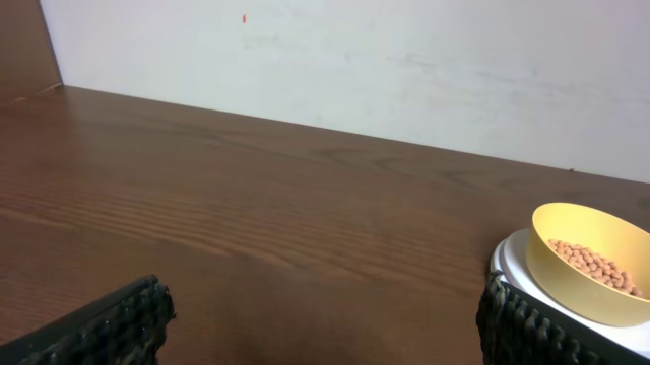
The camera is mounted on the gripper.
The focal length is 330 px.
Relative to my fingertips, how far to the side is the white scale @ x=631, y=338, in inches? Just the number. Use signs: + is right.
9.5

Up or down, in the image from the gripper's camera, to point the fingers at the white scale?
down

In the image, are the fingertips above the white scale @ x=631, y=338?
Yes

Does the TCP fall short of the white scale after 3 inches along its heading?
Yes

